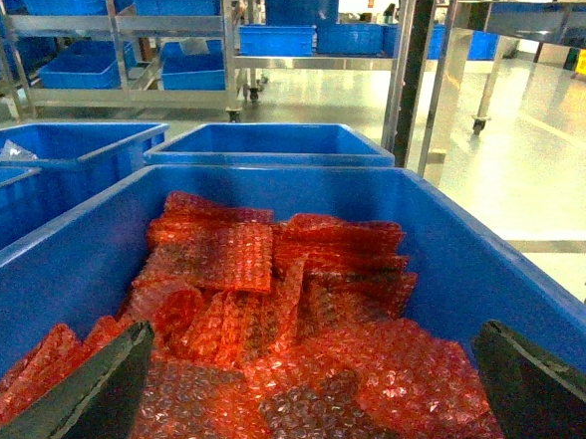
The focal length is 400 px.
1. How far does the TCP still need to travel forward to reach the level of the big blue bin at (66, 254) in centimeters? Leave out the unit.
18.8
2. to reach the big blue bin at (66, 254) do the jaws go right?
no
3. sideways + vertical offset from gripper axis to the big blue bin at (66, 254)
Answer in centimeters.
left 17.6 and down 9.5
